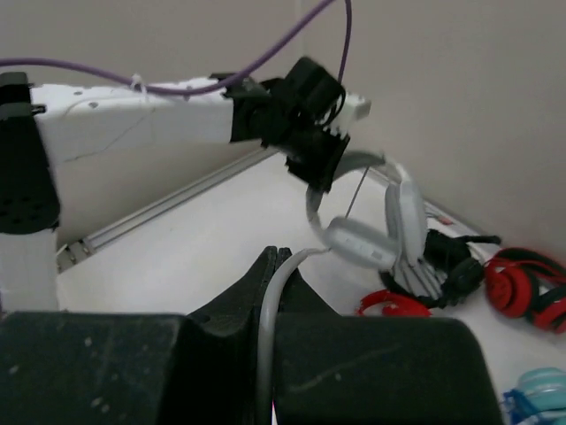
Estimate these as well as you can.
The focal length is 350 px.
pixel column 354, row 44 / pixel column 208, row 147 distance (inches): 16.9
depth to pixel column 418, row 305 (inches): 22.1
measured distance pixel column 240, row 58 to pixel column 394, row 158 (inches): 17.4
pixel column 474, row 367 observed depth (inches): 1.2
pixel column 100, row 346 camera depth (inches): 1.2
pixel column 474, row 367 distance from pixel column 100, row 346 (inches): 1.3
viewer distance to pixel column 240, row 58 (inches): 32.3
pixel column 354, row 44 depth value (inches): 31.0
